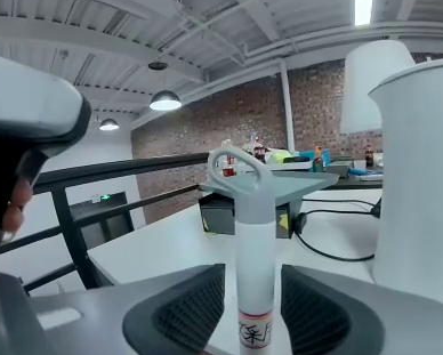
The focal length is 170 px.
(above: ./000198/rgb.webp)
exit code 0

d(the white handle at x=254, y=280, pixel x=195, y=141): 4.04 m
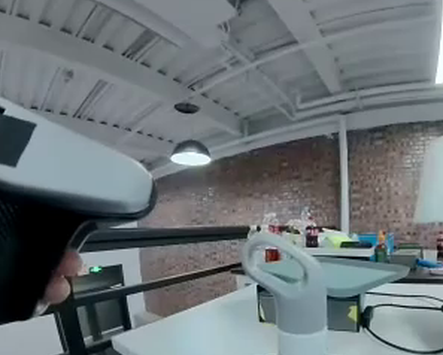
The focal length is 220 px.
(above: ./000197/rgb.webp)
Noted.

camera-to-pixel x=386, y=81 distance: 2.49 m
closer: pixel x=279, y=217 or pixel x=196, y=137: pixel x=279, y=217
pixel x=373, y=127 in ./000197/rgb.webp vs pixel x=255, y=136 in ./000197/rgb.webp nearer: pixel x=373, y=127 in ./000197/rgb.webp
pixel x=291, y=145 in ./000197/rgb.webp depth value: 3.40 m
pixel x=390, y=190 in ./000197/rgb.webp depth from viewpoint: 2.25 m
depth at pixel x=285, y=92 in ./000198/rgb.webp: 2.47 m
